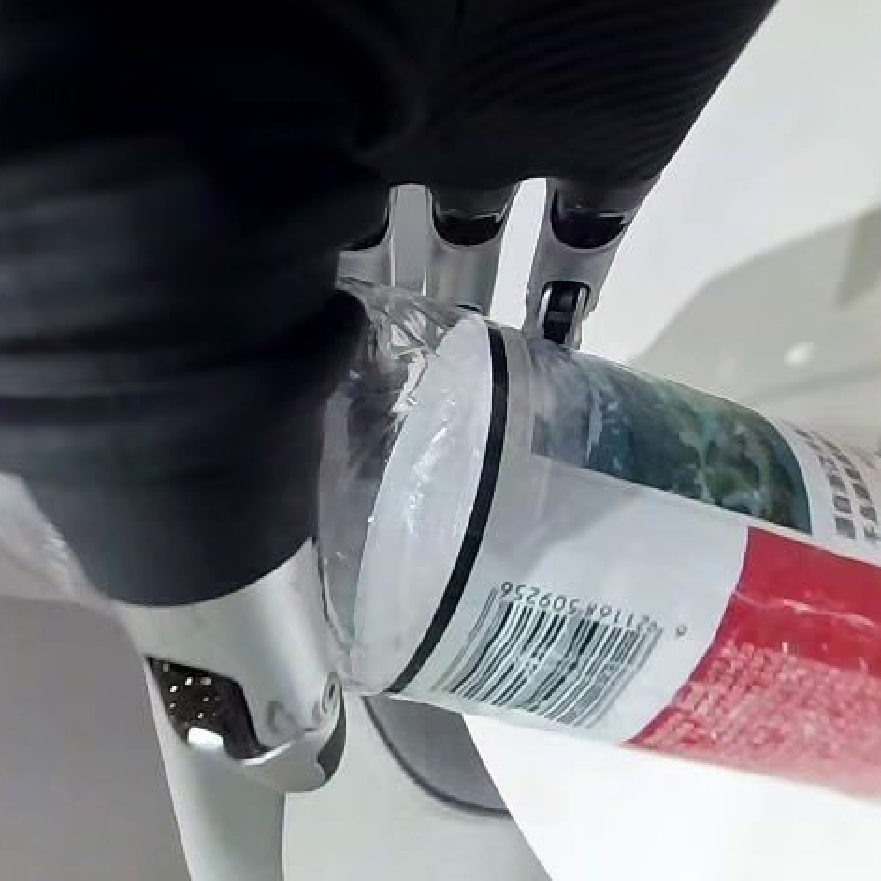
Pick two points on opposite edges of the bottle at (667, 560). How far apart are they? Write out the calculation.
True size ≈ 6.3 cm
Edge pixels: (629, 745), (702, 393)
Size in pixels = √((702 − 629)² + (745 − 393)²) = 359 px
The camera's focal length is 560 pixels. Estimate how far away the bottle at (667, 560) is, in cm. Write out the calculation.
Depth = focal length × true size ÷ size in pixels = 560 × 6.3 ÷ 359 = 9.8 cm
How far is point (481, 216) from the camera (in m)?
0.12
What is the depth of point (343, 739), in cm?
8.6
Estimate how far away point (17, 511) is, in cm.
7.4
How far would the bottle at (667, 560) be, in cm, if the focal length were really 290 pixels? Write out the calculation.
Depth = focal length × true size ÷ size in pixels = 290 × 6.3 ÷ 359 = 5.1 cm
